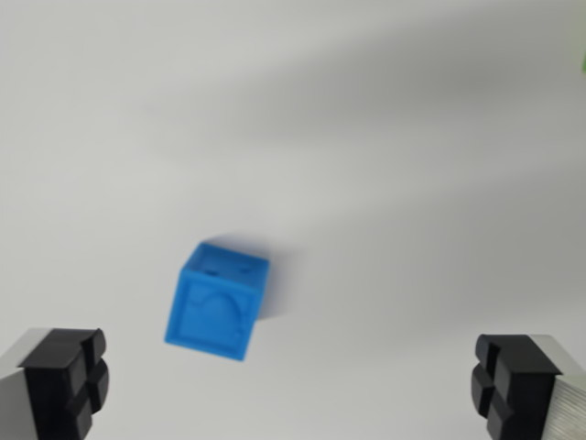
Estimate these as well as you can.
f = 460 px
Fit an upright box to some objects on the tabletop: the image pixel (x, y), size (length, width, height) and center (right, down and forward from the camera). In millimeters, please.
1. blue toy block: [219, 296]; [54, 53, 53]; [-50, 53, 323] mm

